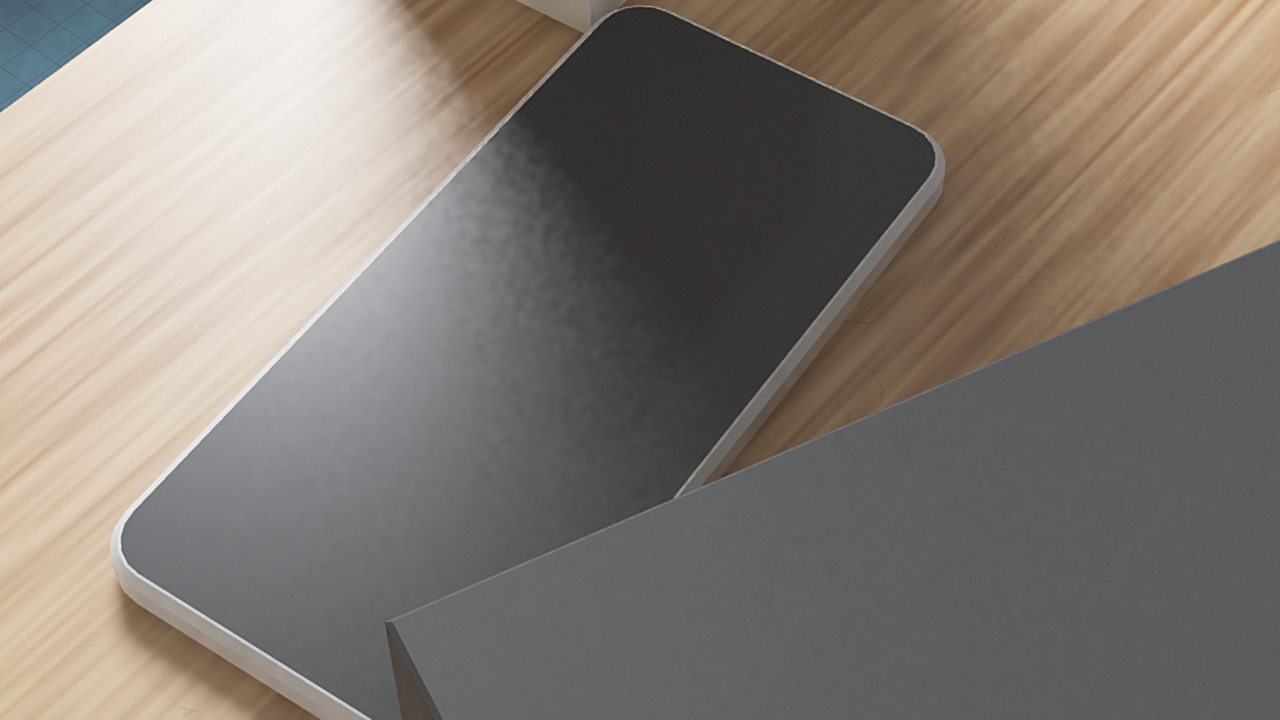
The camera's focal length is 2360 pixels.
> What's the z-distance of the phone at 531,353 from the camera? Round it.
16 inches
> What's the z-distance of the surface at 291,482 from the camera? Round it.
15 inches
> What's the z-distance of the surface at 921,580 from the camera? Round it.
12 inches
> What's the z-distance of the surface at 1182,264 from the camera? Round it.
17 inches
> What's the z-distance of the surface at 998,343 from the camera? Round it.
17 inches
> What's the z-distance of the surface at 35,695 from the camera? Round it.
15 inches
